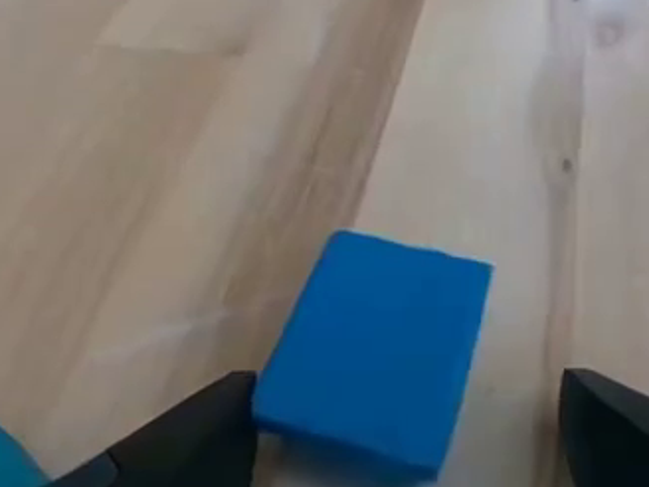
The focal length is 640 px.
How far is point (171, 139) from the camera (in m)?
0.162
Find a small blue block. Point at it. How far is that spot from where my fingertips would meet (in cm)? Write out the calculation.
Where the fingertips would meet: at (406, 395), depth ≈ 10.9 cm
Small blue block: at (363, 381), depth ≈ 9.7 cm
Ahead = object depth − fingertip depth = 9.7 − 10.9 = -1.2 cm
Right of the fingertips ≈ -0.8 cm
Down from the fingertips ≈ -0.4 cm
Total distance = √(ahead² + right² + down²) = √((-1.2)² + (-0.8)² + (-0.4)²) = 1.5 cm
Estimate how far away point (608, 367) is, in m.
0.118
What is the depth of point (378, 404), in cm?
9.4
